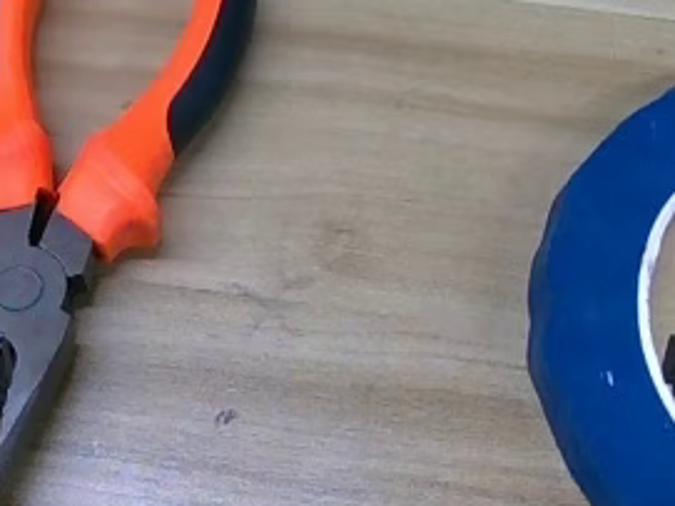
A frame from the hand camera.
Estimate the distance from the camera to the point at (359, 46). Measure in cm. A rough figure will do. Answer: 23 centimetres
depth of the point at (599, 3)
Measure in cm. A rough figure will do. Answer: 24 centimetres
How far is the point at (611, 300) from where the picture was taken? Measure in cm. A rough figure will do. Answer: 20 centimetres
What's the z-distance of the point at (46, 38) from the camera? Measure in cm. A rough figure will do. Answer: 21 centimetres
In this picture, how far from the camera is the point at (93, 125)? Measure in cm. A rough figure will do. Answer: 21 centimetres
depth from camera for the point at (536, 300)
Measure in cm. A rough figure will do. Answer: 20 centimetres
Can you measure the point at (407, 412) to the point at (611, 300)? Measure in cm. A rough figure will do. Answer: 5 centimetres
